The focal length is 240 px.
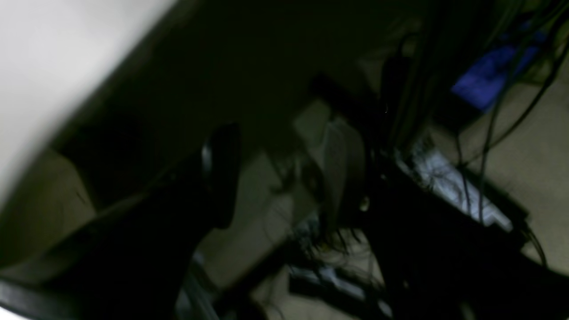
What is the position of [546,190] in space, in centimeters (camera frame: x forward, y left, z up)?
(54.5, -59.3, -6.5)

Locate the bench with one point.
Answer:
(49, 58)

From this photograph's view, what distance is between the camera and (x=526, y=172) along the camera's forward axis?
56.1 centimetres

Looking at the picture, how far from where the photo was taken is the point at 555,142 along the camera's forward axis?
21.71 inches

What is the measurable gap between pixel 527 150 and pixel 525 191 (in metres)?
0.098

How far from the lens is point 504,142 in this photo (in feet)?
1.911

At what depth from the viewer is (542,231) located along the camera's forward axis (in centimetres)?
53.7

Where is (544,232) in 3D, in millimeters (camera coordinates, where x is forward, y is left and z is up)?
(536, -579, -158)

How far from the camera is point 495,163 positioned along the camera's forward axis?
1.907ft

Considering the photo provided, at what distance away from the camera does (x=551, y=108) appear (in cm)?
56.0

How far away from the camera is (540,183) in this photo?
550 mm

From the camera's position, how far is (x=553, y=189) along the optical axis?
0.542 meters
